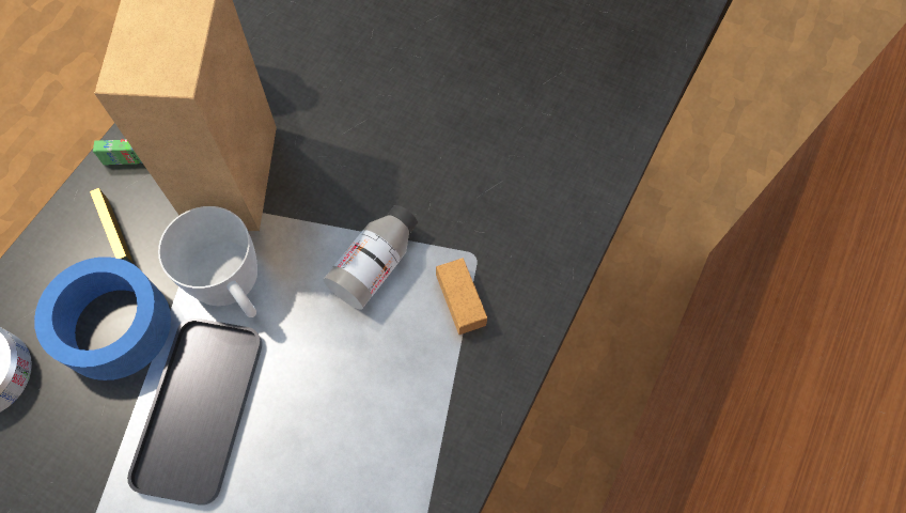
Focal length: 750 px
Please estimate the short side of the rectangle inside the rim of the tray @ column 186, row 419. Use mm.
75
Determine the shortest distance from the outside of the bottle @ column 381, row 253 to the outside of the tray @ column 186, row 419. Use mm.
79
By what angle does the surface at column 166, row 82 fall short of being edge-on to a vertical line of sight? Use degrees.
90
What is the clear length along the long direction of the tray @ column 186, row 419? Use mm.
159
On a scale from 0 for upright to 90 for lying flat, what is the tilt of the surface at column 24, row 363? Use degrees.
0
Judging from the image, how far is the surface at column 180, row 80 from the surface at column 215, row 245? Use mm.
235
